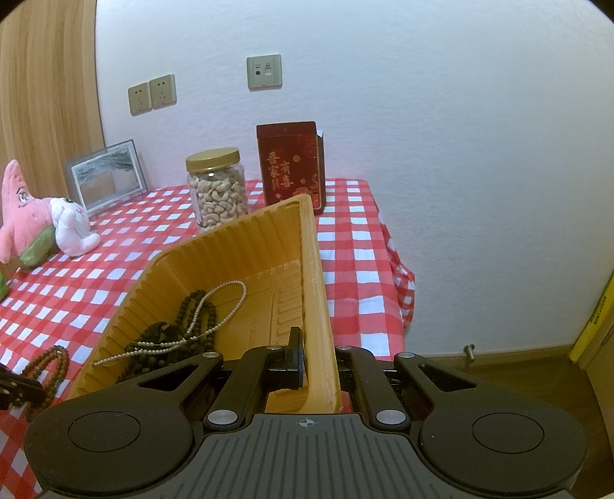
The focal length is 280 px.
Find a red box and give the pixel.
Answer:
(290,165)

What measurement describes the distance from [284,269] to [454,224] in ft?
2.06

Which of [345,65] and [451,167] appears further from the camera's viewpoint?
[451,167]

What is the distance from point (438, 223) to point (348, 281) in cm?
51.7

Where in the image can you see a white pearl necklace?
[215,307]

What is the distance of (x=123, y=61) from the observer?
0.55m

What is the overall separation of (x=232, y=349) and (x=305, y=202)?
0.14 m

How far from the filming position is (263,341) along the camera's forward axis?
21.8 cm

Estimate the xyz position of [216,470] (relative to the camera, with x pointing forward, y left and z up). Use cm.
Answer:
(4.0, 1.6, -3.6)

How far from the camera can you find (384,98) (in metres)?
0.58

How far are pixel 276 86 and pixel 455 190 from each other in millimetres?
532

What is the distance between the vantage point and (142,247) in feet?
1.50

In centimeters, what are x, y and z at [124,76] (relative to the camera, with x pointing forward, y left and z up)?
(57.6, 53.9, 55.9)

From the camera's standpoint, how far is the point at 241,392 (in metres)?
0.07

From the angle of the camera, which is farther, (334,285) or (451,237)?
(451,237)

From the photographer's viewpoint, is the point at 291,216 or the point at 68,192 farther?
the point at 68,192

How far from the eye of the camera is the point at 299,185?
485 mm

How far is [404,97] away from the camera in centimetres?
57.0

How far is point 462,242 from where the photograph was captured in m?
0.75
